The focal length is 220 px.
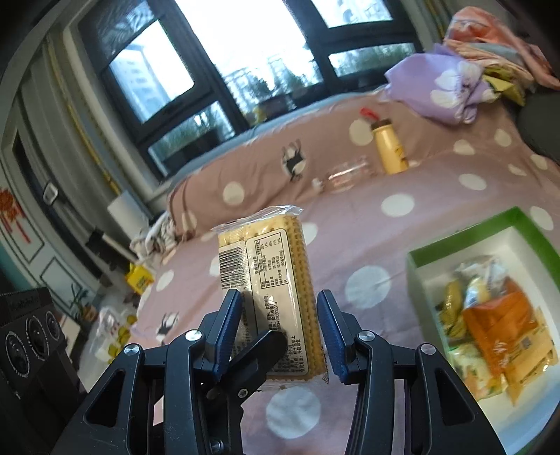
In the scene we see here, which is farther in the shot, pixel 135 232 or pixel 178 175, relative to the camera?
pixel 135 232

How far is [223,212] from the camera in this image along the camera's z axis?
2.145 feet

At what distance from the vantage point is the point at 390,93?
1.413 ft

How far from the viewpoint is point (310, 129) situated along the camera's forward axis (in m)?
0.522

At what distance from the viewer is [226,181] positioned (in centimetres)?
61.4

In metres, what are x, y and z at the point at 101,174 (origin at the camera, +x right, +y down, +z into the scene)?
(-1.106, -0.405, 0.960)

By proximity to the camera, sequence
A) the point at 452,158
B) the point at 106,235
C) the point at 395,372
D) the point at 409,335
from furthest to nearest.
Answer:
the point at 106,235, the point at 452,158, the point at 409,335, the point at 395,372

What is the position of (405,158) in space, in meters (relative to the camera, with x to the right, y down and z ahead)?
(0.315, -0.203, 0.444)

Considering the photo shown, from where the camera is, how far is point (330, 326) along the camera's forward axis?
0.091 meters

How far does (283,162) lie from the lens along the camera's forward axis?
565 millimetres

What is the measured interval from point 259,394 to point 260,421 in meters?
0.038

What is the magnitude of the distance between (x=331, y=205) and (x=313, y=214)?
0.046 meters

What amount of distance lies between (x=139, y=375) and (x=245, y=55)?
1.375 metres

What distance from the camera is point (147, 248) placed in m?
0.650

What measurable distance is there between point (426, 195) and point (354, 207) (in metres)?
0.161

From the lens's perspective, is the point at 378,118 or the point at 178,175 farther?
the point at 178,175

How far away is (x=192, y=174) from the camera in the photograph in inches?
24.95
